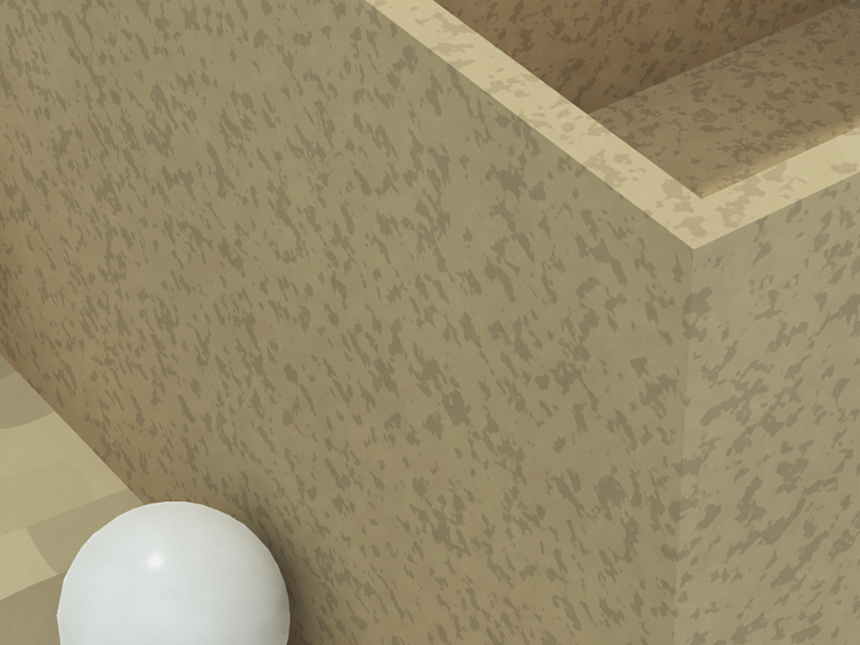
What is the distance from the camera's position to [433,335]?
60.6 centimetres

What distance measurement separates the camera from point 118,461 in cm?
79.2

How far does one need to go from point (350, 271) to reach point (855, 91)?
1.136 ft

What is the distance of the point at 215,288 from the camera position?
2.269 feet

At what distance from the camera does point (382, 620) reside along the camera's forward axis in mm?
685

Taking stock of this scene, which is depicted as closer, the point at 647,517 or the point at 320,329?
the point at 647,517

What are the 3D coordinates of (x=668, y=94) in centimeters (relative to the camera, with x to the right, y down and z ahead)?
(7.6, -7.3, 93.2)

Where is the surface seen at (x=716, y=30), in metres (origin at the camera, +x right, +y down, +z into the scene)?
(0.093, -0.094, 0.940)

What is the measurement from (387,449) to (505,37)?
0.265m

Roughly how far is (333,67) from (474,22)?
279 millimetres

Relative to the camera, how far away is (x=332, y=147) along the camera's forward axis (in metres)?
0.612

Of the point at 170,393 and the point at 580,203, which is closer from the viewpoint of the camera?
the point at 580,203

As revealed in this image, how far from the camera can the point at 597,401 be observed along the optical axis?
56.0cm

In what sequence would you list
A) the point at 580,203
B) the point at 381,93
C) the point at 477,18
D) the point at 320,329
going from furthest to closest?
the point at 477,18
the point at 320,329
the point at 381,93
the point at 580,203

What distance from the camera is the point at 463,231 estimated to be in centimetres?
57.8

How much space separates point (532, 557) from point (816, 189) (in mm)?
121

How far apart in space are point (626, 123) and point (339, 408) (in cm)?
28.5

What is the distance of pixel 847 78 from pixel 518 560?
367 mm

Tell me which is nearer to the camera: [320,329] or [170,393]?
[320,329]

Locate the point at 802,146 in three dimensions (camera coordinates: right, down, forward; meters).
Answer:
(0.116, -0.055, 0.908)

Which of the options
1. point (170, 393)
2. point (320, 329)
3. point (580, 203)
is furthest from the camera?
point (170, 393)

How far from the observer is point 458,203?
1.888ft

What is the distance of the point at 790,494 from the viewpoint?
56.9 centimetres
